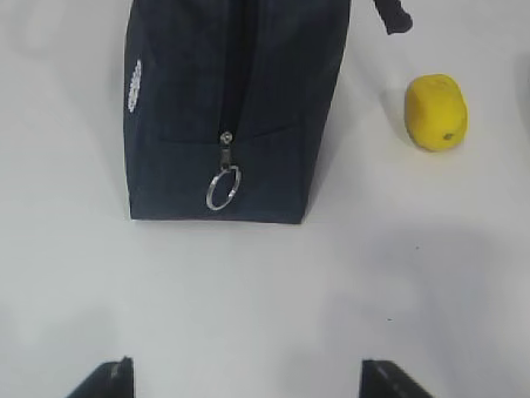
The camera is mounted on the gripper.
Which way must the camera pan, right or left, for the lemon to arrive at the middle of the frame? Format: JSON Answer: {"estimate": "right"}
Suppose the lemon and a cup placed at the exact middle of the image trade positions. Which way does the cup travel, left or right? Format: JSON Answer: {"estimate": "right"}
